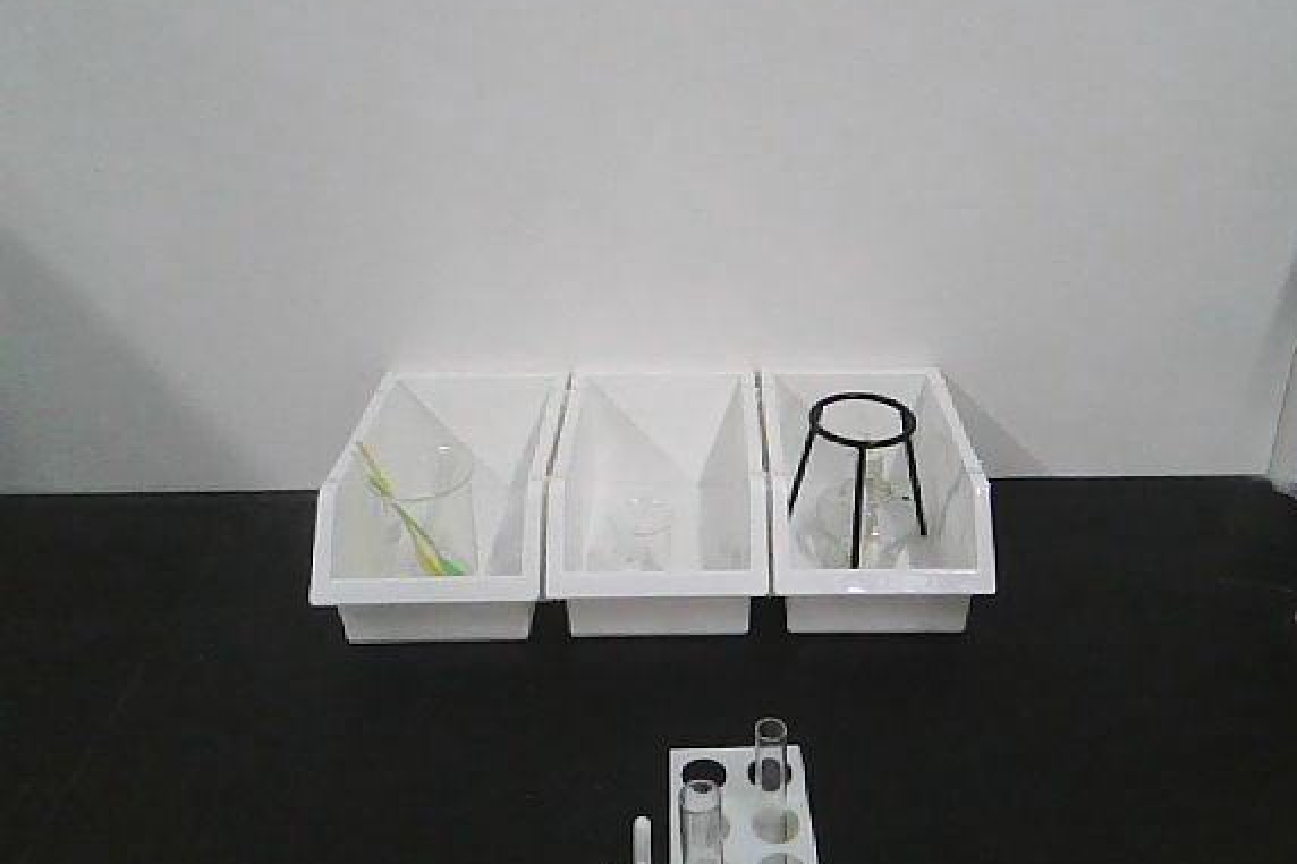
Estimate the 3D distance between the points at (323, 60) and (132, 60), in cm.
14.1
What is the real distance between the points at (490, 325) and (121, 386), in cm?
32.4
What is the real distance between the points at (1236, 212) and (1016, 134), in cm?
20.2
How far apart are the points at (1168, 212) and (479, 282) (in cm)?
56.8
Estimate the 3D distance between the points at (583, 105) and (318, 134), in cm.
20.9
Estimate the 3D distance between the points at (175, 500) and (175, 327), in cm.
16.1
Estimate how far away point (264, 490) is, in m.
0.994
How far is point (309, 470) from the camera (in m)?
0.989
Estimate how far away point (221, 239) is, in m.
0.905
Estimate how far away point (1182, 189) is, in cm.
91.1
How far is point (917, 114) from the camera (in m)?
0.872
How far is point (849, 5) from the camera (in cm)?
83.5
